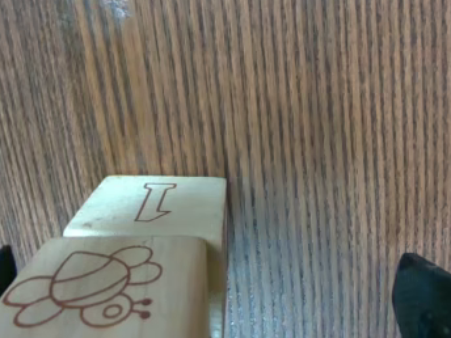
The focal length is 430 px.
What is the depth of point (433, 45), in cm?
9.4
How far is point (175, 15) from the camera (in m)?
0.10
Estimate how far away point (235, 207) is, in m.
0.11
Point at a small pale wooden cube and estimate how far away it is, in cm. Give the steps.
Position in the image: (108, 294)
Endpoints: (3, 296), (206, 296)
Span in the image = 206 - 3 = 203 px
Real span ~ 3.0 cm
Depth = focal length * real span / span in the image = 430 * 3.0 / 203 = 6.4 cm
